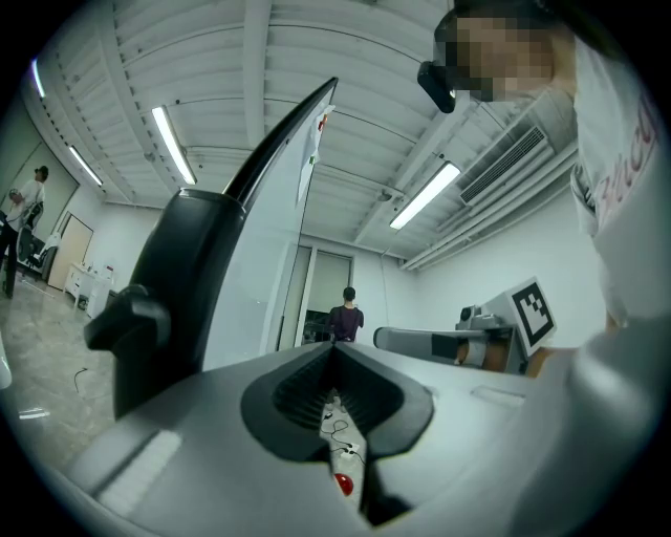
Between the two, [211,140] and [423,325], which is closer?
[211,140]

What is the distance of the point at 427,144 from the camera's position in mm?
1092

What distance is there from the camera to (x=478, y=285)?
1.838 metres

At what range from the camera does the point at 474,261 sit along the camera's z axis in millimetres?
1970

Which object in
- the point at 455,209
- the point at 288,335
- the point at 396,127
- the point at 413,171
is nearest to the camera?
the point at 396,127

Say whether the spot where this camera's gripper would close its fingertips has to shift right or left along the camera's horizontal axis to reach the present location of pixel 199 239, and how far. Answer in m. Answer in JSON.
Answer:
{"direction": "left", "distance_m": 0.053}

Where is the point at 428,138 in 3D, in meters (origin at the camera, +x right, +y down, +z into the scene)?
(0.832, -1.152, 1.065)

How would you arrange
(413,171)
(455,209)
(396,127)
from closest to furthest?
(396,127) < (413,171) < (455,209)

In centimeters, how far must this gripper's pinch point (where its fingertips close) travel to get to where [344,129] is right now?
176.3

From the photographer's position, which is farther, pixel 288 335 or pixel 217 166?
pixel 288 335

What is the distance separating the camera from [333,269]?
2.930m

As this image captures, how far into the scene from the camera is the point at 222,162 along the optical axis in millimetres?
1540

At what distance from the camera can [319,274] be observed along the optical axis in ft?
9.288

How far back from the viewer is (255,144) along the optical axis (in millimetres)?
1223

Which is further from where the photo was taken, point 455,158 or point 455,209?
point 455,209

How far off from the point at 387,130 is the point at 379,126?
90mm

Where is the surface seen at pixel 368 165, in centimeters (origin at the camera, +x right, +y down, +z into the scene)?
(36.8, -113.8, 156.3)

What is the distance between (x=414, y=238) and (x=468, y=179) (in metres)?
1.376

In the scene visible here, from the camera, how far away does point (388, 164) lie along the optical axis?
150.6 cm

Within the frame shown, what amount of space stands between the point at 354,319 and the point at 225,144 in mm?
2829

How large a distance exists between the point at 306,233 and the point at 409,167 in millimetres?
1913

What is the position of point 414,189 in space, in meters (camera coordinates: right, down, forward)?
(0.985, -0.972, 1.733)

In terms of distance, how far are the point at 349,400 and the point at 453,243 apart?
2675 mm

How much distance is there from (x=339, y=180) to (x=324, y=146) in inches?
18.85

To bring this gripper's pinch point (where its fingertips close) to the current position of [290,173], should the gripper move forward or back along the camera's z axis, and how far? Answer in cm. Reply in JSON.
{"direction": "forward", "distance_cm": 6.1}

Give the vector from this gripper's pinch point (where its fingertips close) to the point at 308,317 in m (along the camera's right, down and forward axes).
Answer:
(-0.450, 0.778, 2.428)

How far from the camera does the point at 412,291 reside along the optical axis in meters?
3.037
